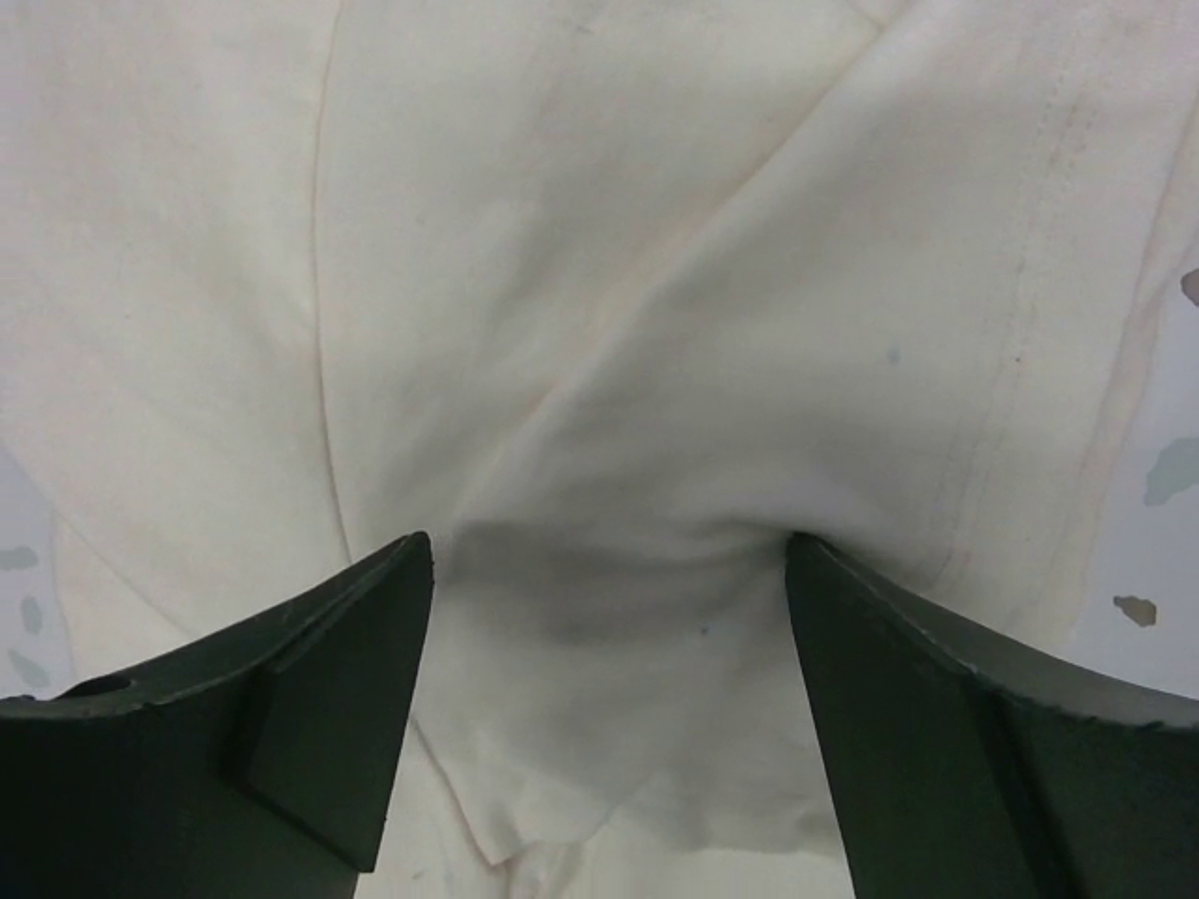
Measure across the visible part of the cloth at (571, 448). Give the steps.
Real size ≈ 25.5 cm
Endpoints: (12, 448), (1117, 448)
Size in pixels = 1117 − 12 = 1105 px
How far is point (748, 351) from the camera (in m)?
0.133
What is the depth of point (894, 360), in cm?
13.0
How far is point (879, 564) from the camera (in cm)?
14.1
